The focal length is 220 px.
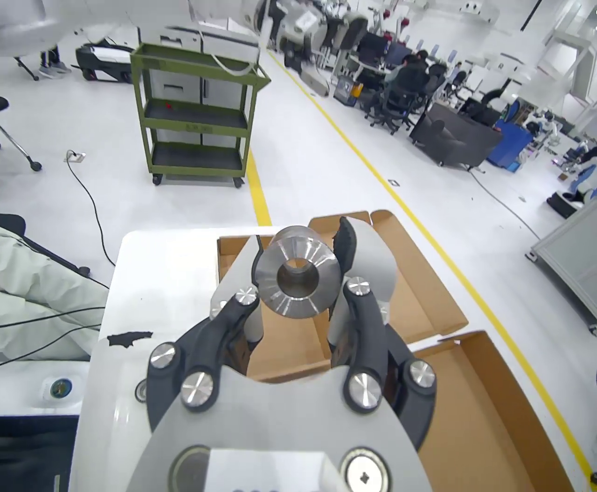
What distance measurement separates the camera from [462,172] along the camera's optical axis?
302.3 cm

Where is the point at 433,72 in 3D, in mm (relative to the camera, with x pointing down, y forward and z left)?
(-2379, 3023, -2054)

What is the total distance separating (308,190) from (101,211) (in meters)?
1.404

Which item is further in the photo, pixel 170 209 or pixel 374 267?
pixel 170 209

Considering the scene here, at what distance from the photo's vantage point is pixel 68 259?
1046 millimetres

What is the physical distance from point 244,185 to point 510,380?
1.704 m

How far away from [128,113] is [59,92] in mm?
854

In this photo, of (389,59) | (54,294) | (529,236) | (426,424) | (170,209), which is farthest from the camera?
(389,59)

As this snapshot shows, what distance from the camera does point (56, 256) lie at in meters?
0.863

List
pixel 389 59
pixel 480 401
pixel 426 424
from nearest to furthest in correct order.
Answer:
pixel 426 424, pixel 480 401, pixel 389 59

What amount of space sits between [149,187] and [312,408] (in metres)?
1.764

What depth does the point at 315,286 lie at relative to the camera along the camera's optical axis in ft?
0.347

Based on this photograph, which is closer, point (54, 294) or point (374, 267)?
point (374, 267)

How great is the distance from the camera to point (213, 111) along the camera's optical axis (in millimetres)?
1473

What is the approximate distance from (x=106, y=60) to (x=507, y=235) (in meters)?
4.658

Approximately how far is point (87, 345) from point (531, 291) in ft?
9.463

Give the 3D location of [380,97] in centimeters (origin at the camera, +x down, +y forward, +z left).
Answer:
(-204.9, 317.7, -129.7)

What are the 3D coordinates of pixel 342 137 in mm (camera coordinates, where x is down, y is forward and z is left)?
(-1241, 2755, -622)

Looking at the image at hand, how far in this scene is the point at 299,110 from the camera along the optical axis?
301.2 cm

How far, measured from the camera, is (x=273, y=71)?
412.5cm

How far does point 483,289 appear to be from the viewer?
1.620m

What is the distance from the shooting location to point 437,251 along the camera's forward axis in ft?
5.823

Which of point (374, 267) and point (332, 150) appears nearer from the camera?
point (374, 267)
